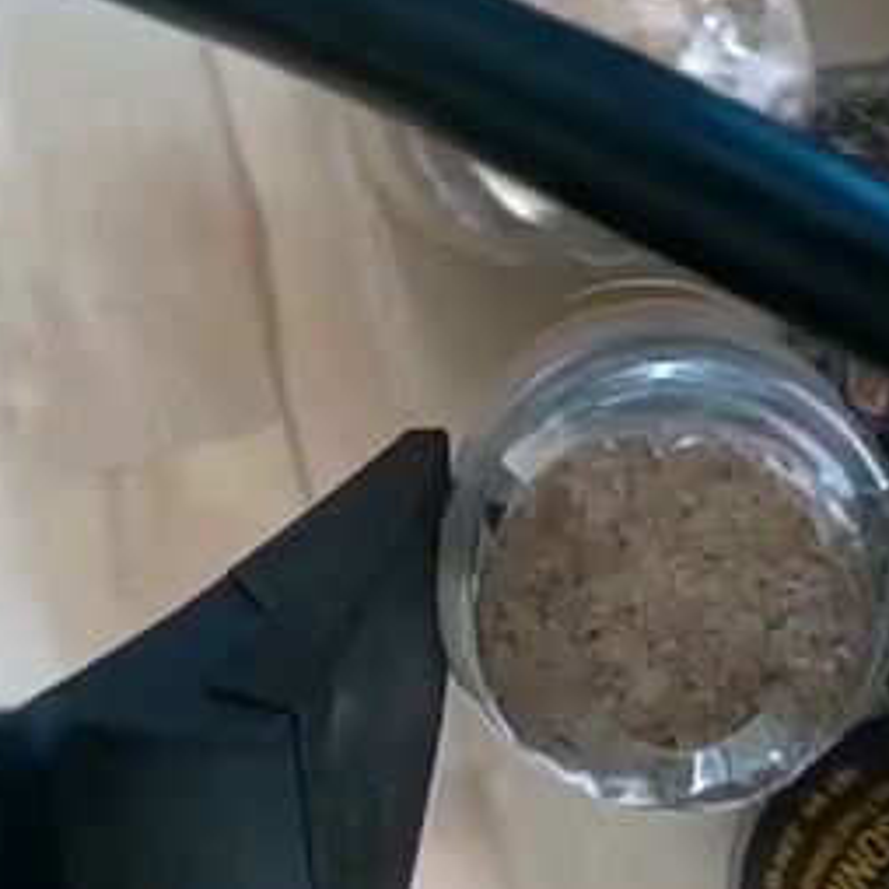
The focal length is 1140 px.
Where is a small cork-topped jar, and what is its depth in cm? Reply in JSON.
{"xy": [670, 596], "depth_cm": 8.5}
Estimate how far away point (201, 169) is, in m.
0.185
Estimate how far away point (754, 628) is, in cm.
8.6
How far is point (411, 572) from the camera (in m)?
0.082
